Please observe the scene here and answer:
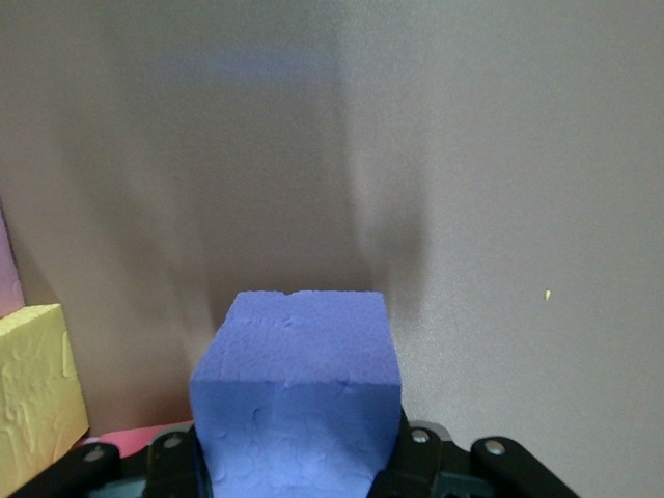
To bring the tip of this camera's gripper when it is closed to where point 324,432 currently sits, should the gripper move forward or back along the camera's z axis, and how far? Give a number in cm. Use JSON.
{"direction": "back", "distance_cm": 5.8}

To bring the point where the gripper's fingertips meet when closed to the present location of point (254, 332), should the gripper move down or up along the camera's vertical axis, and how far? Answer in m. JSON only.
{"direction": "up", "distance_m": 0.034}

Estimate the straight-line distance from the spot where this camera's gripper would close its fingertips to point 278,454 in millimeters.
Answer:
56

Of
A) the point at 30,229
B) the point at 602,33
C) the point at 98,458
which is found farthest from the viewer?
the point at 30,229

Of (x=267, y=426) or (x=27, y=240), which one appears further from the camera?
(x=27, y=240)

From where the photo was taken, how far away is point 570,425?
0.612ft

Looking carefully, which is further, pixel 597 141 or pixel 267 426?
pixel 597 141

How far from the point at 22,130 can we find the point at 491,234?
19.6 centimetres

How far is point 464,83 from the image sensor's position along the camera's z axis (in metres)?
0.153

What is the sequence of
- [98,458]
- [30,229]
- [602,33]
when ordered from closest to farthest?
[98,458]
[602,33]
[30,229]

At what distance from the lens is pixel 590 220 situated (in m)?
0.164

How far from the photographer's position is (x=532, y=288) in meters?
0.171

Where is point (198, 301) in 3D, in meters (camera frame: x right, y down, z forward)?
(-0.060, 0.022, 0.176)

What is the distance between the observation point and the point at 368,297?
0.153m

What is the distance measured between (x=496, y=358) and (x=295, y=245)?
10.3 centimetres

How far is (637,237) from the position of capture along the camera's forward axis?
16.5 cm

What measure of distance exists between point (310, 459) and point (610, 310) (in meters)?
0.145

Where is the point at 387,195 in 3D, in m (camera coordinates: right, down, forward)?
(0.022, -0.022, 0.164)

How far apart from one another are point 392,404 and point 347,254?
0.077 m

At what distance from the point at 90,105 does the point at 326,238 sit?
0.353 feet

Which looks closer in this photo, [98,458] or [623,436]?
[98,458]

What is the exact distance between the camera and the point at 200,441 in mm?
113

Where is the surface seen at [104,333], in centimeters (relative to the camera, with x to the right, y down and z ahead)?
(-10.5, 3.8, 18.1)

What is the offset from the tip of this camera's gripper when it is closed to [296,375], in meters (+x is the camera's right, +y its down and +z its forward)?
(0.001, -0.027, -0.059)

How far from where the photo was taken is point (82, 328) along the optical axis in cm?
18.1

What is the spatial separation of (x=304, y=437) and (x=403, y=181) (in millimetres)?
102

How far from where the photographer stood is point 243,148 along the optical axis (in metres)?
0.161
